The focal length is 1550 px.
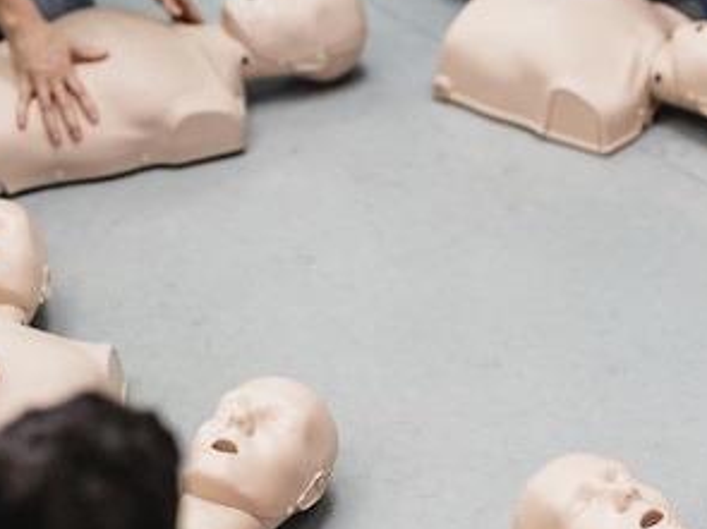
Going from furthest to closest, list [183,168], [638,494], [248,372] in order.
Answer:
[183,168]
[248,372]
[638,494]

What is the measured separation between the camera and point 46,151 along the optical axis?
1.84 m

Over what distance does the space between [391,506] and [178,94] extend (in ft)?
2.11

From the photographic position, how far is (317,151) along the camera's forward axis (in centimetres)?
192

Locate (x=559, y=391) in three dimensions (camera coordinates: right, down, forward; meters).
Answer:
(0.21, 0.13, 1.54)

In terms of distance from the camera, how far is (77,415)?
0.74 metres

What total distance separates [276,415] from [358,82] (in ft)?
2.53

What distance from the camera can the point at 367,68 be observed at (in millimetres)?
2067

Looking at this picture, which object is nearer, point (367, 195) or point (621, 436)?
point (621, 436)

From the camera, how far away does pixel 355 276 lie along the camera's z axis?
1.72 m

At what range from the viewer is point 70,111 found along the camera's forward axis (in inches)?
72.0

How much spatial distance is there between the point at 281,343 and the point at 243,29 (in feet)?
1.58

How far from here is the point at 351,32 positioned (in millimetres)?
1961

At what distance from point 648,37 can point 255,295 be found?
591 millimetres

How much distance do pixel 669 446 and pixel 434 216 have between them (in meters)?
0.45

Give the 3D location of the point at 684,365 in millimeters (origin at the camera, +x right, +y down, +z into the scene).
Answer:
(338, 103, 1558)

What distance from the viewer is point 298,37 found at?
1931 mm

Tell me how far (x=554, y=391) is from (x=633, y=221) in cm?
30

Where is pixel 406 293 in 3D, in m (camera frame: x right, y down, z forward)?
(0.06, 0.03, 1.68)

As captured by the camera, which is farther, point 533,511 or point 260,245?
point 260,245

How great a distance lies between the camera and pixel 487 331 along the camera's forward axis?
1.62 meters

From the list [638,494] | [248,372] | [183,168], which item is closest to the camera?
[638,494]

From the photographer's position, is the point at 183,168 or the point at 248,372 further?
the point at 183,168
